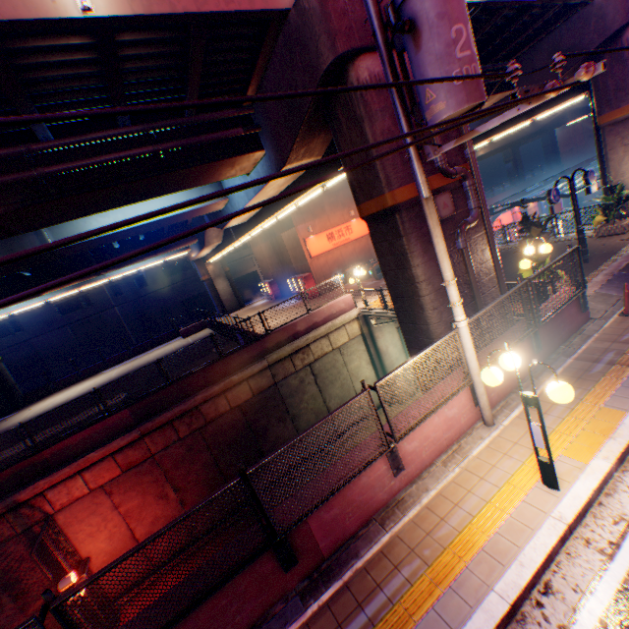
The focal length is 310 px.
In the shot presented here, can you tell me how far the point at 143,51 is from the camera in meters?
6.57

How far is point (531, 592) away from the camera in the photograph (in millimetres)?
3904

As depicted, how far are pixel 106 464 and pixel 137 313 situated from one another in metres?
35.3

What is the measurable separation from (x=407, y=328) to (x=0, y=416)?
1419 inches

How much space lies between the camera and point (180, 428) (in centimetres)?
1381

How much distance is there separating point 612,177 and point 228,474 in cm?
2255

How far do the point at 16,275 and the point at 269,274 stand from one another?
65.7 ft

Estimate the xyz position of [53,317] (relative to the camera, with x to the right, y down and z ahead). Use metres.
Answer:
(-31.17, 0.41, 37.56)

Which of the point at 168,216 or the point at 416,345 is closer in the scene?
the point at 416,345

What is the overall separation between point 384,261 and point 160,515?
1424cm

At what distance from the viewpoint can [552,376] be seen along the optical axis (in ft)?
23.2

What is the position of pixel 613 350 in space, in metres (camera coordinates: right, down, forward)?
(6.82, 0.82, 7.17)

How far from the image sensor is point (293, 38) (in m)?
6.89

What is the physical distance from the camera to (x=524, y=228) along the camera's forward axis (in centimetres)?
1659

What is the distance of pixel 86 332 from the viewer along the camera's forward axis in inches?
1549

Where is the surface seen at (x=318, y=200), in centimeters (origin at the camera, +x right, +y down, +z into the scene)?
(36, -923, 2556)

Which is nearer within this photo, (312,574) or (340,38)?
(312,574)

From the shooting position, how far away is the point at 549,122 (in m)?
41.4

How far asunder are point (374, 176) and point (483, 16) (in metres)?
8.84

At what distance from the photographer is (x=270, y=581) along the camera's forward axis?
4609 mm

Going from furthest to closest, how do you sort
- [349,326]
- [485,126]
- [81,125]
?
[349,326]
[81,125]
[485,126]

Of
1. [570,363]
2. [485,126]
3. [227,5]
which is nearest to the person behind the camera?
[485,126]

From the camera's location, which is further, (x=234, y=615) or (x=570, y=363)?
(x=570, y=363)
